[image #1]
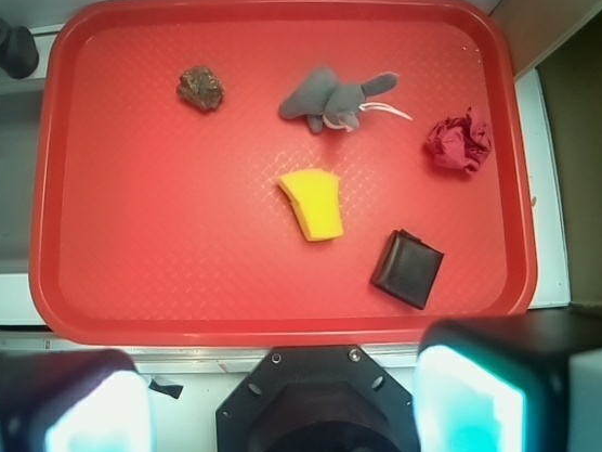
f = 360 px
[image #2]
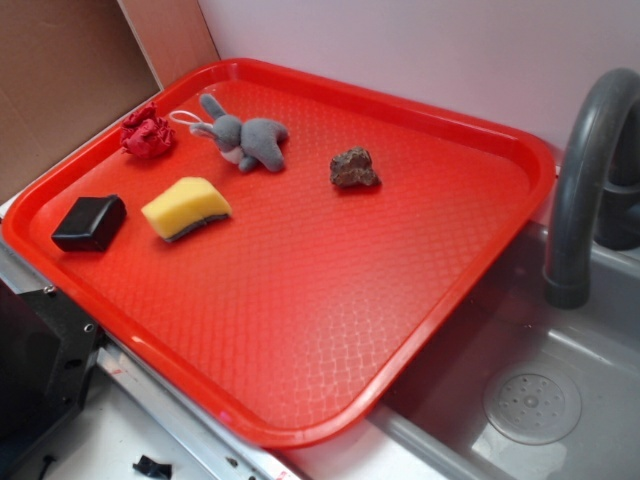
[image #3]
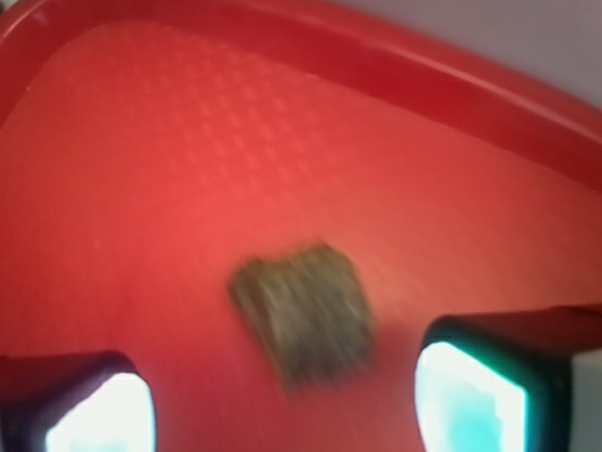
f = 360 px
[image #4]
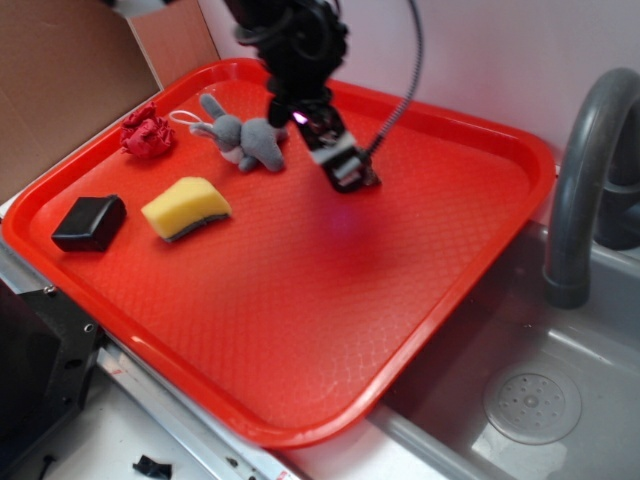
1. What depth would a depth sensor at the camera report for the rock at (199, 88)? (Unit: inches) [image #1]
11.1
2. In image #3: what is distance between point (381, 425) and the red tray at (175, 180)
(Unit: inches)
3.9
